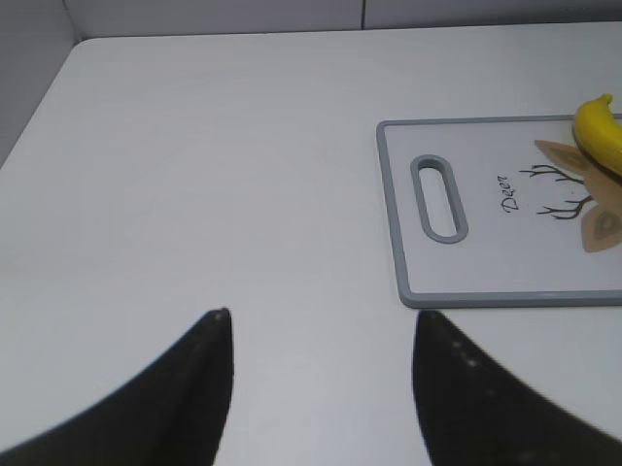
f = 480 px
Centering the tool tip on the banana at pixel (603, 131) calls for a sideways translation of 10.6 inches right.
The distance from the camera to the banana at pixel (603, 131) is 17.9 inches.
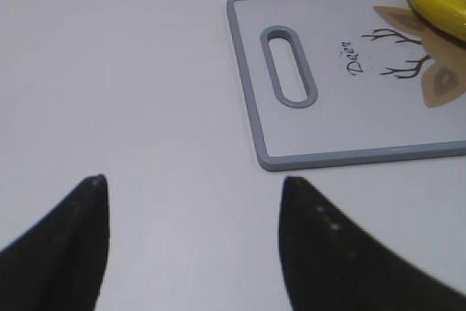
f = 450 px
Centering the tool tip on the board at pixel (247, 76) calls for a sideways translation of 2.2 inches right.
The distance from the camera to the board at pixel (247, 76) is 17.4 inches.
